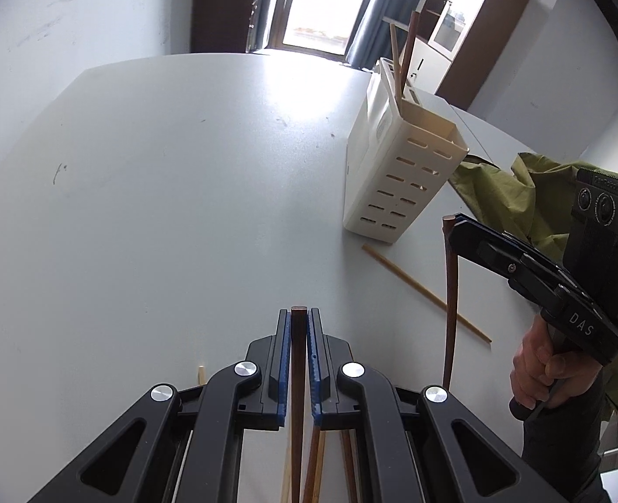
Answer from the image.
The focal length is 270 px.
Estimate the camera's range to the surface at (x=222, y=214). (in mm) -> ~304 millimeters
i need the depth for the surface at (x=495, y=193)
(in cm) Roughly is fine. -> ~42 centimeters
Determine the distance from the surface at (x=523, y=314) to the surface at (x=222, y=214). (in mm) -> ~509 millimeters
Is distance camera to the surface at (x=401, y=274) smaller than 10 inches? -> no
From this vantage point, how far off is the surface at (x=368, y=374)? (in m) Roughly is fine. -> ~0.07 meters
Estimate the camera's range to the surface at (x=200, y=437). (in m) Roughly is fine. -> ~0.05 meters
